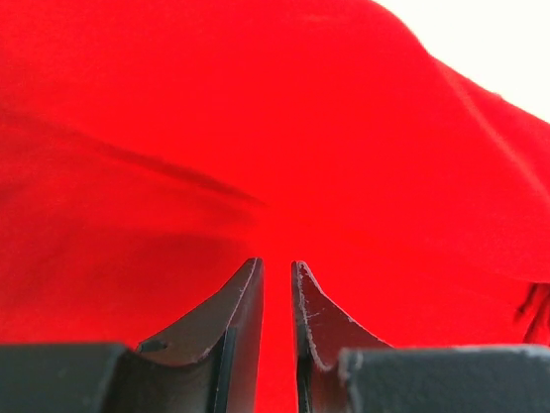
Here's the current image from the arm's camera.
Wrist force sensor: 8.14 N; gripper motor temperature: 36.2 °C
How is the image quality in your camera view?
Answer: Soft and slightly blurry, with oversaturated colour
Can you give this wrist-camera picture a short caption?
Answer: A robot's open gripper faces a bright expanse of fabric.
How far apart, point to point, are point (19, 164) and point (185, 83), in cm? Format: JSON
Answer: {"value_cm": 6.5}
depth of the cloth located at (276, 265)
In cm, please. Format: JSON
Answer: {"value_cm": 18.8}
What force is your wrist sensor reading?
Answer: My wrist force sensor reads 8.14 N.
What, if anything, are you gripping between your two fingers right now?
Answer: Nothing between the fingertips
